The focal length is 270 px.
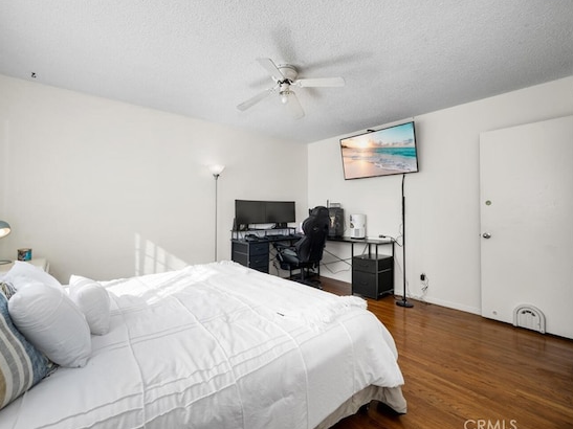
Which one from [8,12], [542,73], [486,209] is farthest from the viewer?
[486,209]

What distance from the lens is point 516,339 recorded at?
257cm

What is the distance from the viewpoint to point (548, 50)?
2.20 meters

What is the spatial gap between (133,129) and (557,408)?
14.4 feet

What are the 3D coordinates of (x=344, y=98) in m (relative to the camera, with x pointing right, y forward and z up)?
(0.65, 3.05, 1.32)

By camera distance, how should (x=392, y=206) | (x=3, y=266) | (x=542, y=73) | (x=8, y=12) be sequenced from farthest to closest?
1. (x=392, y=206)
2. (x=542, y=73)
3. (x=3, y=266)
4. (x=8, y=12)

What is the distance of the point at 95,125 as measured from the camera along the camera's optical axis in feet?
9.46

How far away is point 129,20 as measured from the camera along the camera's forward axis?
5.70ft

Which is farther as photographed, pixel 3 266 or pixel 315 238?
pixel 315 238

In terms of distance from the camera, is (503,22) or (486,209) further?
(486,209)

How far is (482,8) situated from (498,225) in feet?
7.03

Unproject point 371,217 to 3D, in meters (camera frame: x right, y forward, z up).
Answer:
(1.31, 4.20, -0.04)

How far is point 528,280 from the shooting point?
279cm

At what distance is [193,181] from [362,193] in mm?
2596

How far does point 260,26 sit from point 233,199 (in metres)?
2.59

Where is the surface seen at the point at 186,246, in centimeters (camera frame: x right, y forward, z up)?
(-137, 361, -44)

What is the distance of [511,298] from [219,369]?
320 cm

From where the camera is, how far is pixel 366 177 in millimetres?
4151

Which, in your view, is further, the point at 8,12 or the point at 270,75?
the point at 270,75

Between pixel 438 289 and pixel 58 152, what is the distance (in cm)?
467

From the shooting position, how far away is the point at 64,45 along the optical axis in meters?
1.98

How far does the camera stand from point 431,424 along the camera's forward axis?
1.54 metres

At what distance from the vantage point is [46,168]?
2.61 metres
